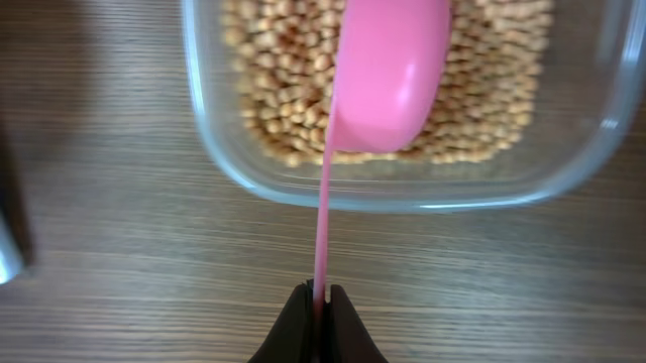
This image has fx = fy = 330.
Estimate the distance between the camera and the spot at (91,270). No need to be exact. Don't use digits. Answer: Two hundred twenty-nine millimetres.
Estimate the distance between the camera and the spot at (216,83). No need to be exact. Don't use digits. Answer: One hundred fifty-six millimetres.
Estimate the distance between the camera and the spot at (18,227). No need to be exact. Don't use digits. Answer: Two hundred twenty-one millimetres.
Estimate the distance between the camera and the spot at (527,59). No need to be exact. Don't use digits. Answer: One hundred forty-nine millimetres.
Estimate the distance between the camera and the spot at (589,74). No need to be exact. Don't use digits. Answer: One hundred eighty-two millimetres.
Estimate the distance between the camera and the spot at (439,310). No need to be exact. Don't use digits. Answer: Two hundred twenty-nine millimetres.
